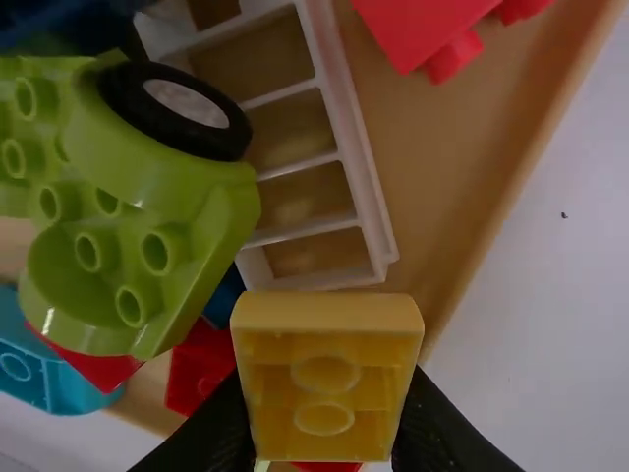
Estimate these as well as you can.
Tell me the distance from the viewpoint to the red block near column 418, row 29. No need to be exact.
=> 0.06m.
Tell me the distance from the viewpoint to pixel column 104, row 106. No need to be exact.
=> 0.07m.
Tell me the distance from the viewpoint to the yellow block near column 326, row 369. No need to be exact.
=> 0.07m.
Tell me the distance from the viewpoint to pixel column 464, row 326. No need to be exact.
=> 0.11m.
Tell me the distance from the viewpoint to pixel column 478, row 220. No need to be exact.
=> 0.10m.
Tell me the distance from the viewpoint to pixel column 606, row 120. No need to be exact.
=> 0.08m.
